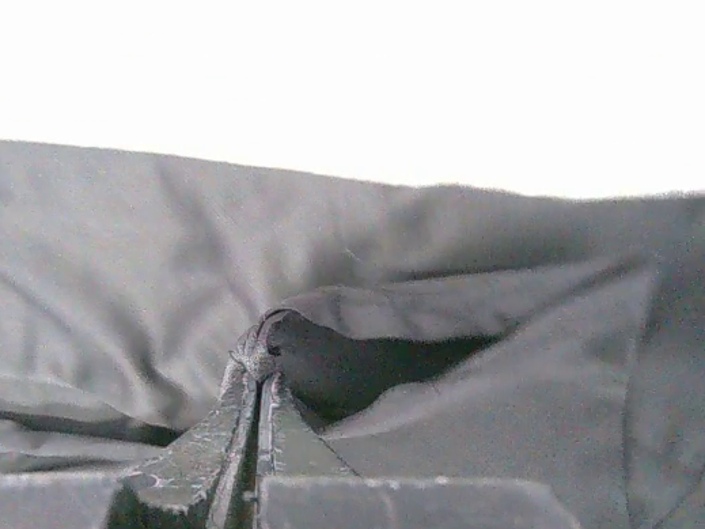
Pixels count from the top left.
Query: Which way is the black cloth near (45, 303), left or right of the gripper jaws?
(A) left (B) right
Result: (A) left
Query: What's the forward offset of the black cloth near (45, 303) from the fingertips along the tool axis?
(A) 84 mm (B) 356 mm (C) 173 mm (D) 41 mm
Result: (A) 84 mm
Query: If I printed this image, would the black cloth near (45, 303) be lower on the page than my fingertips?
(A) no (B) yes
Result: (A) no
